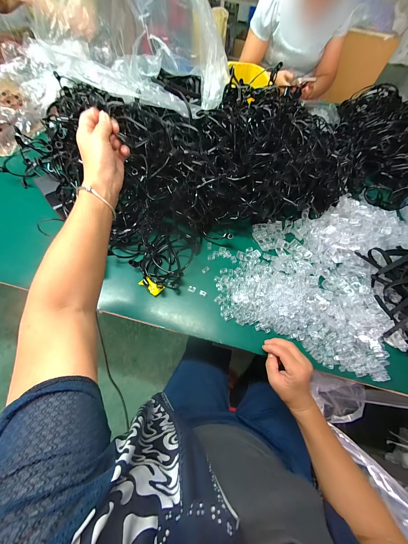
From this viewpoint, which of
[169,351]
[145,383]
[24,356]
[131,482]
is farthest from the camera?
[169,351]

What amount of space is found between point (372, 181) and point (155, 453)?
2.989ft

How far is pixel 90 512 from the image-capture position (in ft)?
0.41

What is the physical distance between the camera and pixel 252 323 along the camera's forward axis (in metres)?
0.41

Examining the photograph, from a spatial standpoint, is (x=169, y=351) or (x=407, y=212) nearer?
(x=407, y=212)

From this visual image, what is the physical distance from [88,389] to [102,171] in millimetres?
279

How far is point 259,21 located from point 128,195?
108.8 centimetres

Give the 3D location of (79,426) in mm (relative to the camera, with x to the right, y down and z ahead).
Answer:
(-100, 124, 156)

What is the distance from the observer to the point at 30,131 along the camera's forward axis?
61.6 cm

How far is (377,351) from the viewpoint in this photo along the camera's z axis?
0.39m

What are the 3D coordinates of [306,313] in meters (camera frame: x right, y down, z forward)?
(0.216, 0.086, 0.410)

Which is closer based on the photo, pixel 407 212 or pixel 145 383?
pixel 407 212

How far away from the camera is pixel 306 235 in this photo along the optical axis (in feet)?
1.71

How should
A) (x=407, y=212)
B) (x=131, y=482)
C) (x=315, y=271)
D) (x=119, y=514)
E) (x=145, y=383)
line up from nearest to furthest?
(x=119, y=514), (x=131, y=482), (x=315, y=271), (x=407, y=212), (x=145, y=383)

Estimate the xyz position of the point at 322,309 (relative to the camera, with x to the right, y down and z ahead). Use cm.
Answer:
(25.1, 7.9, 41.2)

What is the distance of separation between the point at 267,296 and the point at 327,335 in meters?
0.14

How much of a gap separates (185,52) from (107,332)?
117.4 cm

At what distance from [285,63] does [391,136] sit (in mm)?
679

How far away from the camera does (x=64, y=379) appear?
172 mm

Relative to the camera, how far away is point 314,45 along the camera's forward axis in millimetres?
892

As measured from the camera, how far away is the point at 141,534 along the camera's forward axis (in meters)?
0.14

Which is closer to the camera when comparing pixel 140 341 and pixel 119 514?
pixel 119 514

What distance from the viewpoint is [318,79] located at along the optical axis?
0.98 metres
